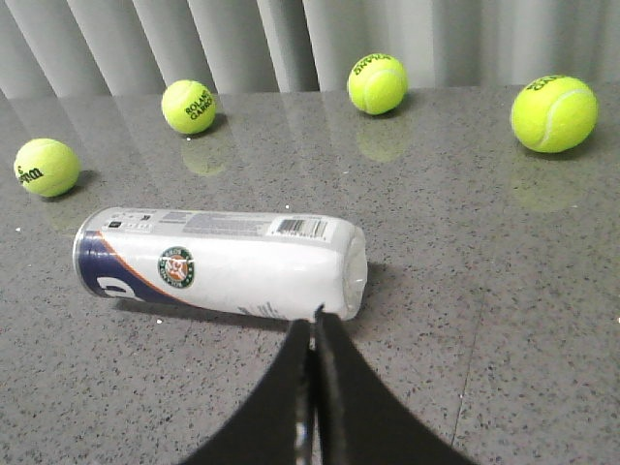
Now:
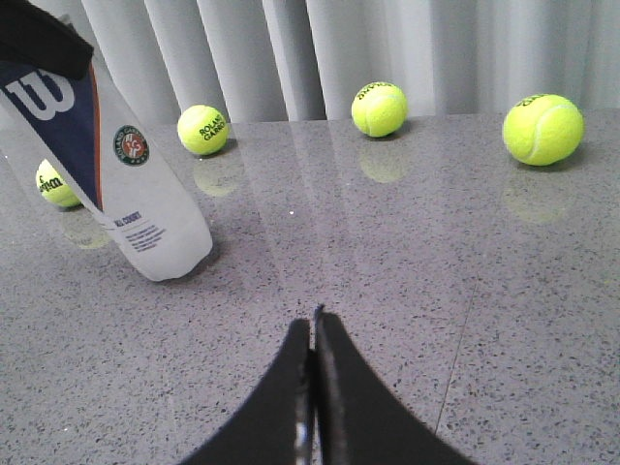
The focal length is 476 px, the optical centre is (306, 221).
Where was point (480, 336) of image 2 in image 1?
[489, 358]
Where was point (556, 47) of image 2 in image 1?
[567, 15]
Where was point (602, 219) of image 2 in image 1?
[615, 218]
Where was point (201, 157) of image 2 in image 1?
[189, 136]
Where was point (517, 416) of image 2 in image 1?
[531, 452]
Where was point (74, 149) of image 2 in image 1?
moved
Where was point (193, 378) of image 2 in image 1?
[192, 403]
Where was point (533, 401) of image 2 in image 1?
[547, 435]
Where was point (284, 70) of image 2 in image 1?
[274, 38]
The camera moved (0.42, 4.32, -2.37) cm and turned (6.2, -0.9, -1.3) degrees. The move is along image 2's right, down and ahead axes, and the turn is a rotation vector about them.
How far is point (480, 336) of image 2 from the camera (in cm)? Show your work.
Same point in image 1: (489, 358)
Lens distortion: small
With the camera's turn undone = (489, 358) rotated by (-6.2, 0.9, 1.3) degrees = (501, 421)
Shift in y = 421 - 336 = 85 px
Pixels from centre = 421 - 221 = 200 px
Depth = (focal length * move down - pixels from centre * move ahead) / shift = (476 * 4.32 - 200 * (-2.37)) / 85 = (2056.32 - (-474)) / 85 = 2530.32 / 85 = 29.8 cm
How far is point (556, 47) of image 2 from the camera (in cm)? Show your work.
Same point in image 1: (567, 15)
Lens distortion: small
With the camera's turn undone = (567, 15) rotated by (-6.2, 0.9, 1.3) degrees = (570, 78)
Shift in y = 78 - 47 = 31 px
Pixels from centre = 78 - 221 = -143 px
Depth = (focal length * move down - pixels from centre * move ahead) / shift = (476 * 4.32 - (-143) * (-2.37)) / 31 = (2056.32 - 338.91) / 31 = 1717.41 / 31 = 55.4 cm
